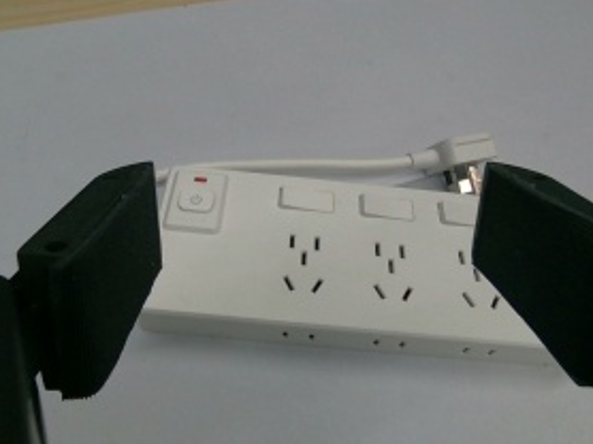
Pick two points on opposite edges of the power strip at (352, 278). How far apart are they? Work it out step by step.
Actual size ≈ 8.6 cm
Endpoints: (346, 346), (361, 186)
Size in the image = √((361 − 346)² + (346 − 186)²) = 161 px
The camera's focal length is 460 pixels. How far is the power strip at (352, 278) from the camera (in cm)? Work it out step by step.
Depth = focal length × actual size / size in the image = 460 × 8.6 / 161 = 24.6 cm
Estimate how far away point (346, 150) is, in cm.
30.9
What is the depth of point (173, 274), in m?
0.221
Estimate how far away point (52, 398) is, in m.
0.207
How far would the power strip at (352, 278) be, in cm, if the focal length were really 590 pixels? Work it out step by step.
Depth = focal length × actual size / size in the image = 590 × 8.6 / 161 = 31.5 cm
